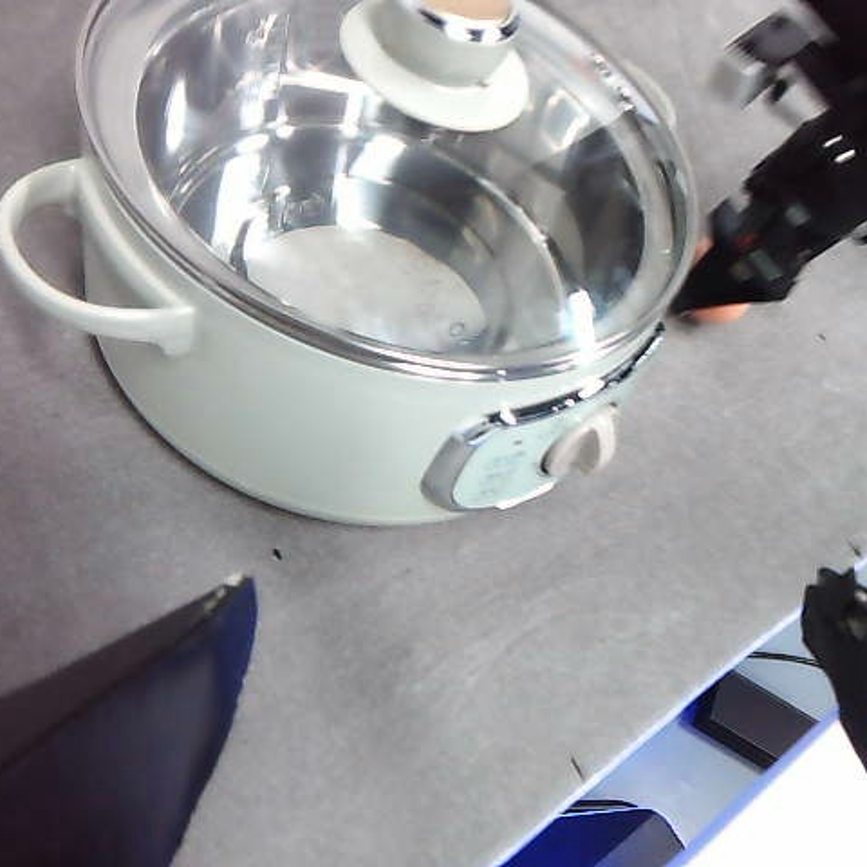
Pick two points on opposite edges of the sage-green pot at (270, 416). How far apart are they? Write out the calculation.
Real span ≈ 24.7 cm
Edges: (2, 262), (692, 262)
Span in pixels = 692 − 2 = 690 px
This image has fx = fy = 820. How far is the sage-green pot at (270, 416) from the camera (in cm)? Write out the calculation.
Depth = focal length × real span ÷ span in pixels = 820 × 24.7 ÷ 690 = 29.4 cm
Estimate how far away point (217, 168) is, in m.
0.359
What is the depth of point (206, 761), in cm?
11.4
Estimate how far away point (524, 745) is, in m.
0.350
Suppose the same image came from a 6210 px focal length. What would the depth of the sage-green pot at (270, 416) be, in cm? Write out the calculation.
Depth = focal length × real span ÷ span in pixels = 6210 × 24.7 ÷ 690 = 222.3 cm
